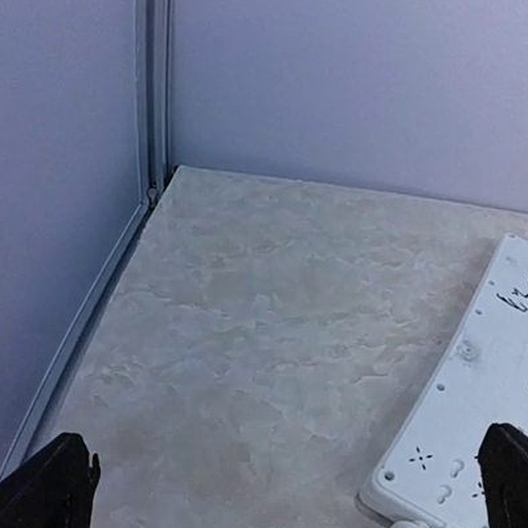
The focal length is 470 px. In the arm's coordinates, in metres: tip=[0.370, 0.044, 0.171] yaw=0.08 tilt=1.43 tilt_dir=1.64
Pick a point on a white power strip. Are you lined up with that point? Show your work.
White power strip: at (491, 376)
Where the gripper would land if lowered vertically: below the image
Gap right in the image ≈ 0.151 m
Gap up in the image ≈ 0.124 m
Image right, in the arm's axes = (cos(yaw), sin(yaw)) = (cos(0.08), sin(0.08)) = (0.997, 0.080)
Image up, in the arm's axes = (-sin(yaw), cos(yaw)) = (-0.080, 0.997)
Move = gap right · image right + gap up · image up = 0.151 · (0.997, 0.080) + 0.124 · (-0.080, 0.997) = (0.141, 0.136) m
Goal = tip + move = (0.370, 0.044) + (0.141, 0.136) = (0.511, 0.180) m
Length of the move = √(0.141² + 0.136²) = 0.196 m
Lined up (within 0.02 m)? 0.196 ≥ 0.02, so no
